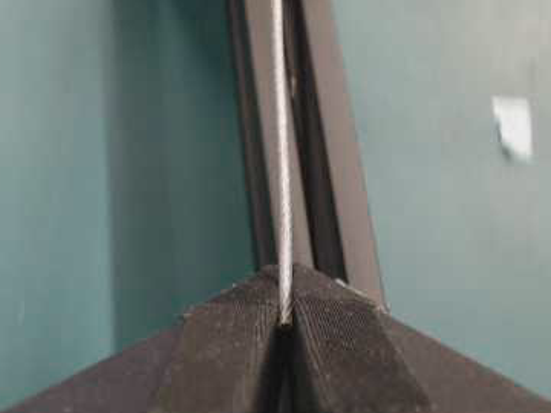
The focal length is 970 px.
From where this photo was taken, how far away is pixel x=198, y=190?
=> 22.4cm.
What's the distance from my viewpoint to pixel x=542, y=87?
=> 26.7cm.
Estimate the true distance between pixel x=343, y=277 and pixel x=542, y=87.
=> 11.6cm.
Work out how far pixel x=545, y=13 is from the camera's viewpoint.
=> 28.3cm.
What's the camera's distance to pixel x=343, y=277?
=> 17.8cm.
